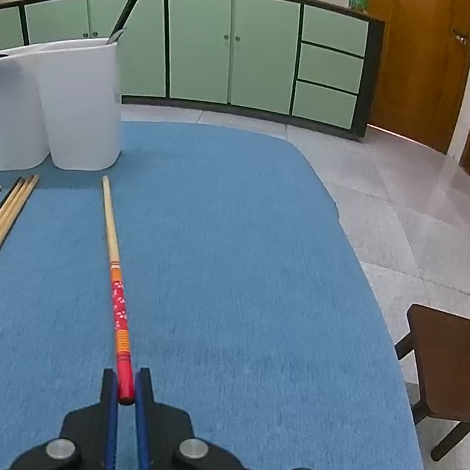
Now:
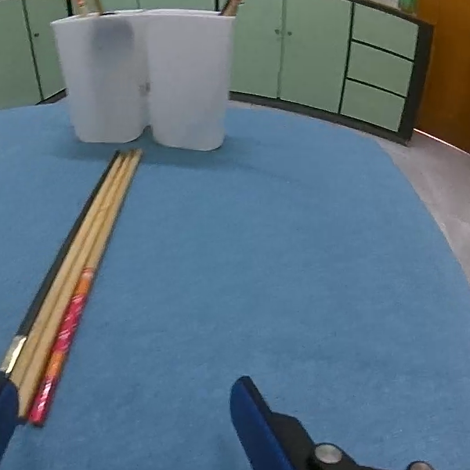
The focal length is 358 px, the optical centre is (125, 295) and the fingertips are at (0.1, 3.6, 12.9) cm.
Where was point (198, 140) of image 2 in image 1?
[92, 162]
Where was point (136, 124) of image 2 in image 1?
[39, 151]
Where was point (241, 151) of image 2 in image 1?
[133, 167]
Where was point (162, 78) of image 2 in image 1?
[53, 109]
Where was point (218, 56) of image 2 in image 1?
[105, 84]
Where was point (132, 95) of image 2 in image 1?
[33, 125]
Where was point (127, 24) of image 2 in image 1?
[17, 64]
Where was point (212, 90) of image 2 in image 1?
[101, 116]
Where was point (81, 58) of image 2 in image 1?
out of view
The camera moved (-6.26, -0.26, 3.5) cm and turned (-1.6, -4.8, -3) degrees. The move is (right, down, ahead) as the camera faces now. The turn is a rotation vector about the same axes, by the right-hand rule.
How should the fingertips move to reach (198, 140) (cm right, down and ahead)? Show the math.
Match in image 1: (92, 162)
Lens distortion: too large to triangulate
Depth ≈ 28.8 cm
Right of the camera ≈ 6.4 cm
Down from the camera ≈ -13.5 cm
Offset = (right, down, depth) − fingertips = (6.4, -13.5, 28.8) − (0.1, 3.6, 12.9) = (6.3, -17.1, 15.9) cm
If I closed now, would that point be between the fingertips? no
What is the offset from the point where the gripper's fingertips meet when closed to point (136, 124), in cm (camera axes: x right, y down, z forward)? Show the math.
Match in image 1: (39, 151)
Lens distortion: too large to triangulate
Depth ≈ 30.6 cm
Right of the camera ≈ 1.0 cm
Down from the camera ≈ -15.9 cm
Offset = (right, down, depth) − fingertips = (1.0, -15.9, 30.6) − (0.1, 3.6, 12.9) = (0.9, -19.5, 17.7) cm
If I closed now, would that point be between the fingertips? no
